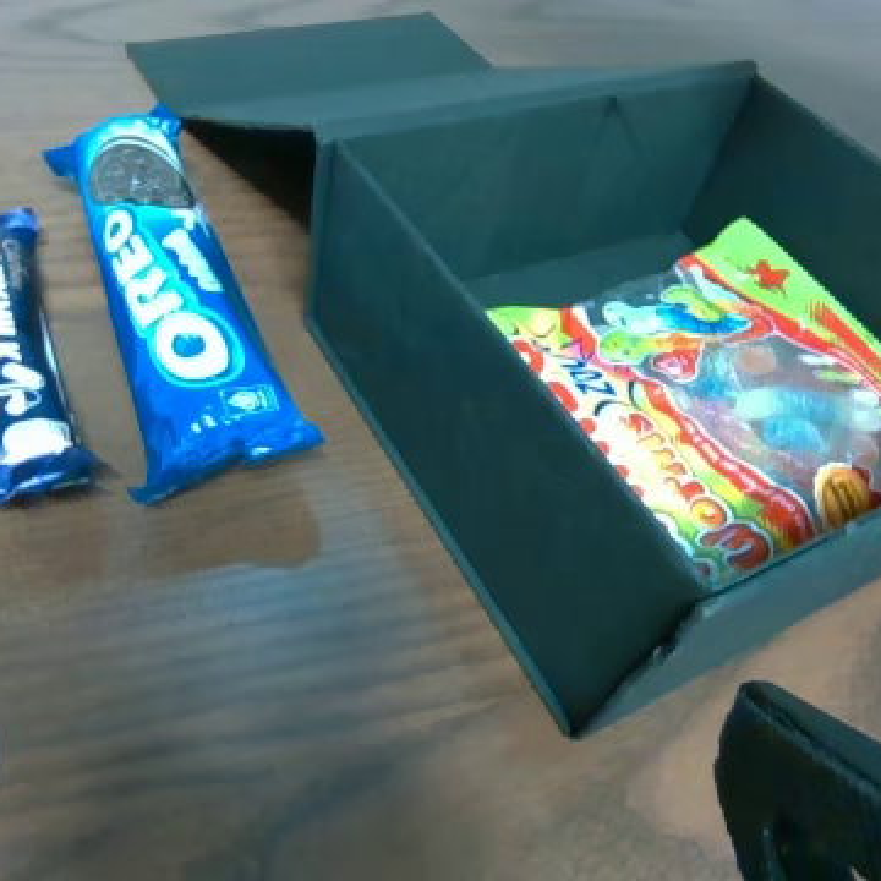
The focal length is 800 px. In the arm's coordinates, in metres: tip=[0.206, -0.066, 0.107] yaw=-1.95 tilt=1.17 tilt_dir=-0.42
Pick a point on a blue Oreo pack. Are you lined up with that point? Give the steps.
Blue Oreo pack: pixel (221, 417)
Spot straight below the gripper: below the image
Error right in the image ≈ -0.029 m
Error up in the image ≈ 0.123 m
Image right, in the arm's axes = (cos(yaw), sin(yaw)) = (cos(-1.95), sin(-1.95)) = (-0.370, -0.929)
Image up, in the arm's axes = (-sin(yaw), cos(yaw)) = (0.929, -0.370)
Move = error right × image right + error up × image up = -0.029 × (-0.370, -0.929) + 0.123 × (0.929, -0.370) = (0.125, -0.019) m
Goal = tip + move = (0.206, -0.066) + (0.125, -0.019) = (0.331, -0.085) m
Length of the move = √(0.125² + (-0.019)²) = 0.126 m
Lined up (within 0.02 m)? 0.126 ≥ 0.02, so no
